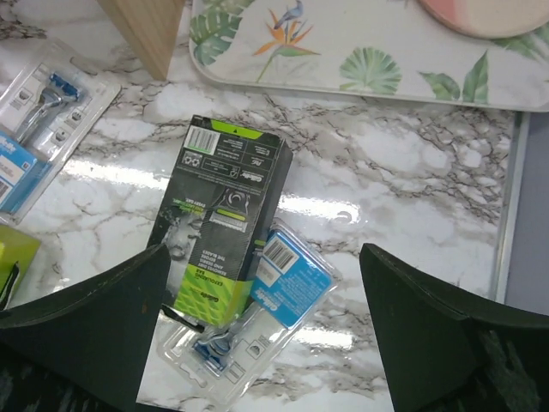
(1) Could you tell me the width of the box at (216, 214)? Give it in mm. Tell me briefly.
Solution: 106 millimetres or so.
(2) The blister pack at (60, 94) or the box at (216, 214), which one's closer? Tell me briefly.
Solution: I'd say the box.
